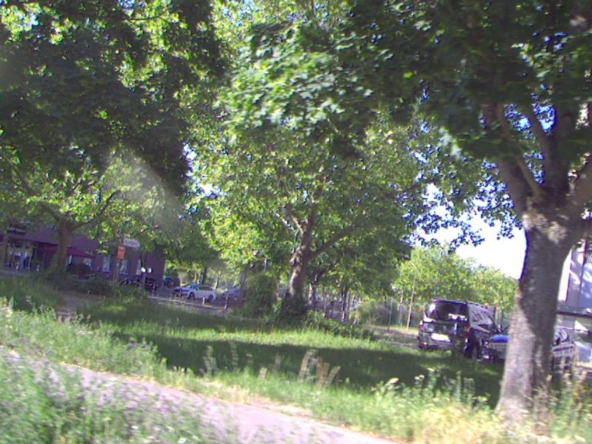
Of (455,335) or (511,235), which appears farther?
(511,235)

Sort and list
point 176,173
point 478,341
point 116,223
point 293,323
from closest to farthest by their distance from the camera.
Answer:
1. point 176,173
2. point 478,341
3. point 293,323
4. point 116,223

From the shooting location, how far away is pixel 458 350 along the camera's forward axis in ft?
67.0

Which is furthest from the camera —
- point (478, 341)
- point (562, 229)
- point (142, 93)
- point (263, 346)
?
point (478, 341)

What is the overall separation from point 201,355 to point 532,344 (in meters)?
7.81

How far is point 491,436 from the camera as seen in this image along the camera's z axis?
707 cm

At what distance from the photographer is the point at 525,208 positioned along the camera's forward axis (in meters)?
8.30

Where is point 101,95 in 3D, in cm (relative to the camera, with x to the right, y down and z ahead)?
(-292, -182, 1151)

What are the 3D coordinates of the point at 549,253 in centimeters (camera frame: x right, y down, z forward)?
(279, 34, 811)

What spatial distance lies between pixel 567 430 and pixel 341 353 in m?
12.2

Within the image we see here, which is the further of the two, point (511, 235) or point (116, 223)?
point (116, 223)

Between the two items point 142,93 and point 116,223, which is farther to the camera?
point 116,223

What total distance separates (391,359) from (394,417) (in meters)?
11.3

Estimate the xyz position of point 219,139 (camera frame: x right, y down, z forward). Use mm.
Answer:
(-2341, -2428, 23274)

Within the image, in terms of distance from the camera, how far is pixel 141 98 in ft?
44.2

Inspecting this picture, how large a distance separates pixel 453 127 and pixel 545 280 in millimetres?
2148

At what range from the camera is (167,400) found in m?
8.03

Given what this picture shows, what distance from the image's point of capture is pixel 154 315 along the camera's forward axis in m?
23.4

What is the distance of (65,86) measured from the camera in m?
11.4

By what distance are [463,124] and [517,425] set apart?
3067 millimetres

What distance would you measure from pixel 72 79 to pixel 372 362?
10152mm

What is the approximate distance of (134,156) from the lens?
576 inches

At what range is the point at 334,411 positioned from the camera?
827cm
